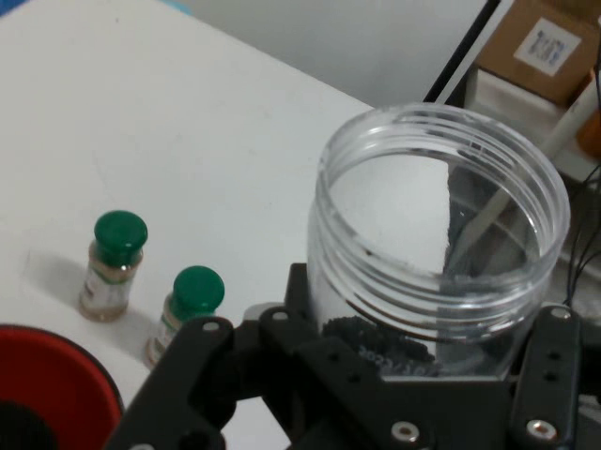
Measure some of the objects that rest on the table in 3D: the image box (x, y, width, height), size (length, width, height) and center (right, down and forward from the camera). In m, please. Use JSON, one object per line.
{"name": "glass vial with green cap", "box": [80, 211, 67, 111], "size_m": [0.036, 0.032, 0.103], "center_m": [-0.145, 0.037, 0.440]}

